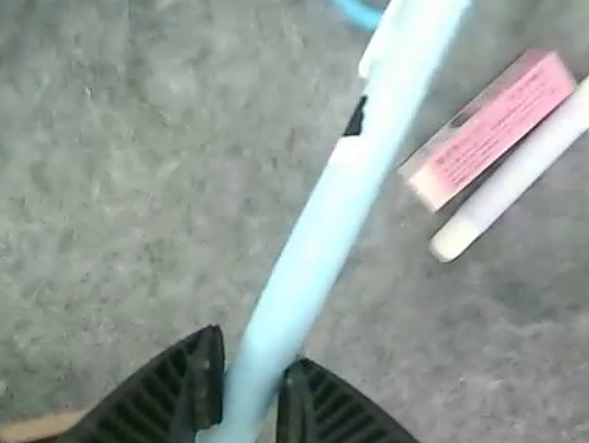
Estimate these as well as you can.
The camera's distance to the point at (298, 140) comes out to 8.6 in.
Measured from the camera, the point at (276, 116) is 8.5 in away.
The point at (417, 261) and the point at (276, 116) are 2.9 in apart.
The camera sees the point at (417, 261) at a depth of 9.0 in.
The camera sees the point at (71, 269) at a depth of 8.9 in.
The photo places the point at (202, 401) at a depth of 4.4 in.
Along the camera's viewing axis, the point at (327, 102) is 8.5 in out.
